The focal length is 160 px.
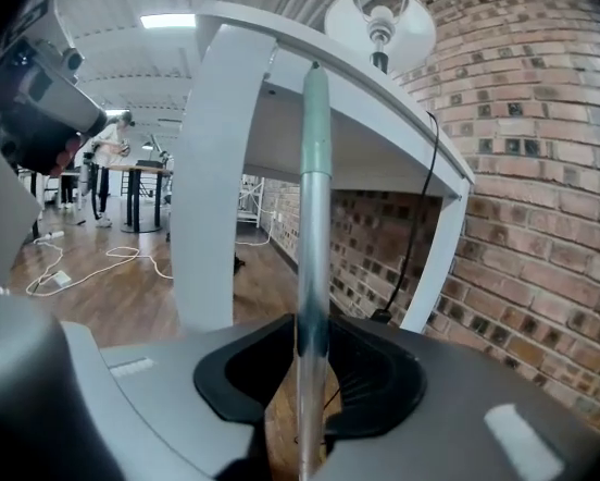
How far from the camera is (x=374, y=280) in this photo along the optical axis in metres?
0.64

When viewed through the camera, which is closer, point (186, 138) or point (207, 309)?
point (186, 138)

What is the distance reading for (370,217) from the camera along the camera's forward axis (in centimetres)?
67.6

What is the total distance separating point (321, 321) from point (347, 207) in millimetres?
784

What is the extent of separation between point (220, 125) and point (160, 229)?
2456 mm

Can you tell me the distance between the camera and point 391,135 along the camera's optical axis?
6.12 inches

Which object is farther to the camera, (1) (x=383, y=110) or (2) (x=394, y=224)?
(2) (x=394, y=224)

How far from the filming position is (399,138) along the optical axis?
0.529ft

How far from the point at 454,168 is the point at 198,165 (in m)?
0.42

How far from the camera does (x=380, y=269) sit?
24.12 inches

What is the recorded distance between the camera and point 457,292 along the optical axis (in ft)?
1.14

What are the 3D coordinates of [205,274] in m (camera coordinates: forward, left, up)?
(0.125, 0.077, -0.028)

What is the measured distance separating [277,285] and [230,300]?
1023mm

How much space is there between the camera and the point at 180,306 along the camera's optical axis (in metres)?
0.12

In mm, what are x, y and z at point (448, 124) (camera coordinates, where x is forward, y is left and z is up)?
(344, -480, 378)

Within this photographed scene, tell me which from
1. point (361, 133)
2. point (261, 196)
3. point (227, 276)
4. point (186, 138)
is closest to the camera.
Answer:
point (186, 138)

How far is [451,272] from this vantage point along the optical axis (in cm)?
36.9
